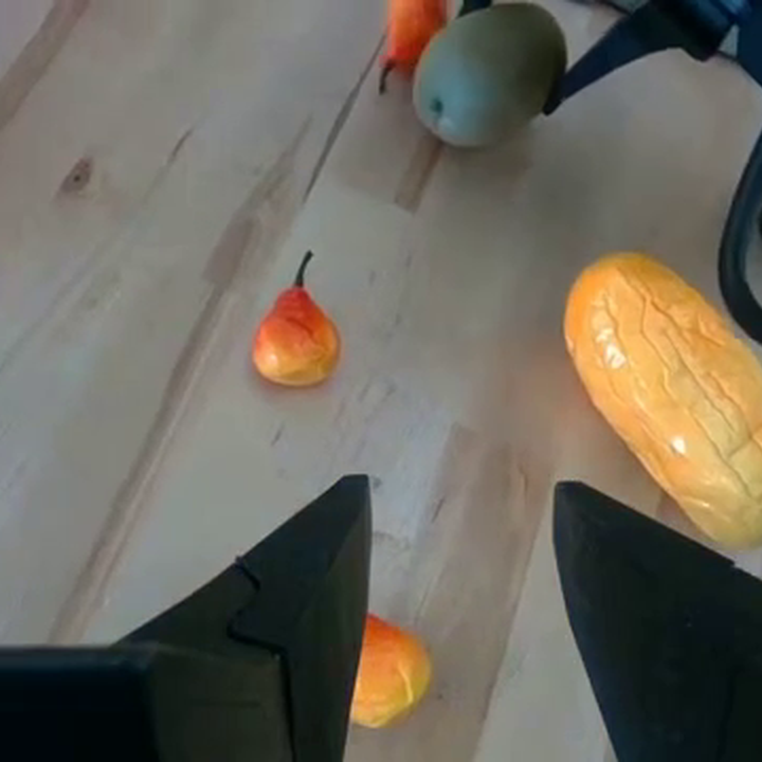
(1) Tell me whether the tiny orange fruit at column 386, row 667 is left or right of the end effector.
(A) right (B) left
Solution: (B)
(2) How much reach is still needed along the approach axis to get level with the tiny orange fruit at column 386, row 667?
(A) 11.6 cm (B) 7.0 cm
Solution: (B)
